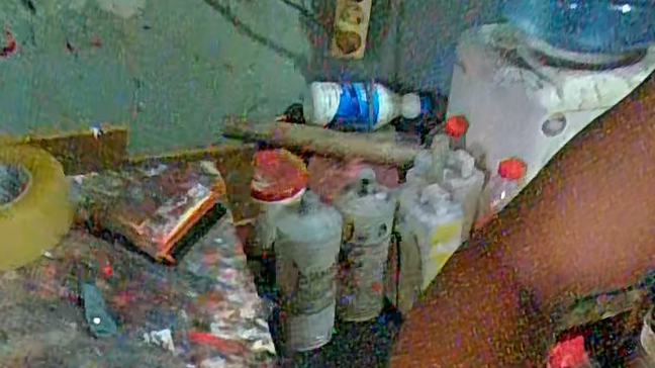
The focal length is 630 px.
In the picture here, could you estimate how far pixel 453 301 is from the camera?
0.42 meters

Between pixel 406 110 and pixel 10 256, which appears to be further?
pixel 406 110

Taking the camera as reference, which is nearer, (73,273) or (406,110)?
(73,273)

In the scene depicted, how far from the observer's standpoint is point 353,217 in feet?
2.60

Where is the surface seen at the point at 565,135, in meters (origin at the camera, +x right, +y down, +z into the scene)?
(0.315, -0.063, 0.839)

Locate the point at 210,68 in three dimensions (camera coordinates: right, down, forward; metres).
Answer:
(-0.185, -0.183, 1.005)

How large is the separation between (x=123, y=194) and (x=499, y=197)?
49.7cm

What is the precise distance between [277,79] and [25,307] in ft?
2.14

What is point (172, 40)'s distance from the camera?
3.102 feet

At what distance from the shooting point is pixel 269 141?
0.94 meters

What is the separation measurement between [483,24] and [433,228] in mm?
321

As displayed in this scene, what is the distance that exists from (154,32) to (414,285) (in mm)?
499

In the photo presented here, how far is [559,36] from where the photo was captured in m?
0.80

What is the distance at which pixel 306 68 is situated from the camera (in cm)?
110.7

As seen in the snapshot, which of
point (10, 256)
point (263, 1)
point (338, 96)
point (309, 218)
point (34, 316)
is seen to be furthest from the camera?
point (338, 96)

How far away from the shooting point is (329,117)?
3.272 feet

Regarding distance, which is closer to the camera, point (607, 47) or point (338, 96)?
point (607, 47)

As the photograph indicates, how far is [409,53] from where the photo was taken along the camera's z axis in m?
1.07

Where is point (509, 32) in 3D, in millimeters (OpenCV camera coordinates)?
(265, -220, 923)

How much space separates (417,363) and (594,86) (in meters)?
0.54

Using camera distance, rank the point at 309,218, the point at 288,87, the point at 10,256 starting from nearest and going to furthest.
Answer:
the point at 10,256 → the point at 309,218 → the point at 288,87

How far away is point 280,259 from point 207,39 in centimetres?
39.8

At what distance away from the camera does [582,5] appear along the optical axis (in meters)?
0.79
